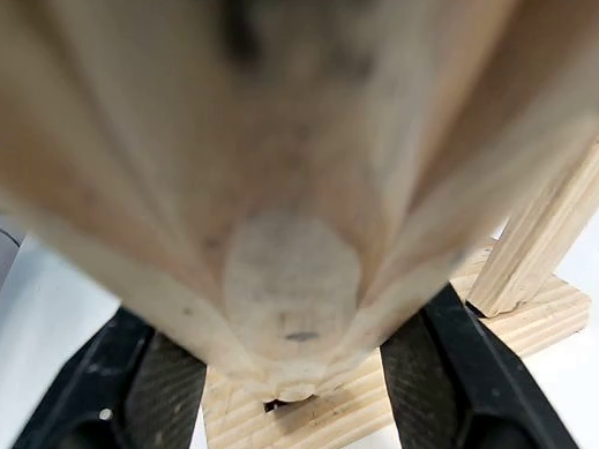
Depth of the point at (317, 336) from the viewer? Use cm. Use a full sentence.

Seen from the camera, the point at (317, 336) lies at a depth of 6.5 centimetres.

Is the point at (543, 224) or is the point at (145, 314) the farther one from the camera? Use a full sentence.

In this photo, of the point at (543, 224) and the point at (145, 314), the more distant one is the point at (543, 224).

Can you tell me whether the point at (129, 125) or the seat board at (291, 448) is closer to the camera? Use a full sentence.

In the depth comparison of the point at (129, 125) and the seat board at (291, 448), the closer one is the point at (129, 125).

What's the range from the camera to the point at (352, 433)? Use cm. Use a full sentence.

Along the camera's viewing axis, the point at (352, 433) is 17.1 centimetres out.

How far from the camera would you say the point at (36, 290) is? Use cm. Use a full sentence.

The point at (36, 290) lies at roughly 35.0 centimetres from the camera.

